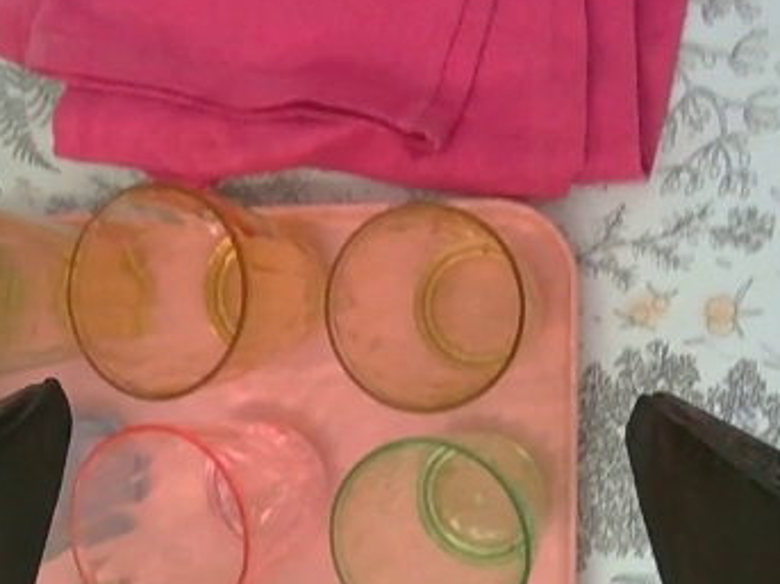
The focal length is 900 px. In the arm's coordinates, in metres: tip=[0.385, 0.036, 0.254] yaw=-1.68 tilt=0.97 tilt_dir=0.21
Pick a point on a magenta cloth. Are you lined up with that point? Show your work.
Magenta cloth: pixel (530, 110)
Spot straight below the gripper: (594, 361)
Offset right in the image ≈ -0.021 m
Offset up in the image ≈ 0.099 m
Image right, in the arm's axes = (cos(yaw), sin(yaw)) = (cos(-1.68), sin(-1.68)) = (-0.109, -0.994)
Image up, in the arm's axes = (-sin(yaw), cos(yaw)) = (0.994, -0.109)
Move = offset right × image right + offset up × image up = -0.021 × (-0.109, -0.994) + 0.099 × (0.994, -0.109) = (0.101, 0.010) m
Target = tip + move = (0.385, 0.036) + (0.101, 0.010) = (0.486, 0.046) m
Distance to move = √(0.101² + 0.010²) = 0.101 m
Lined up (within 0.02 m)? 0.101 ≥ 0.02, so no
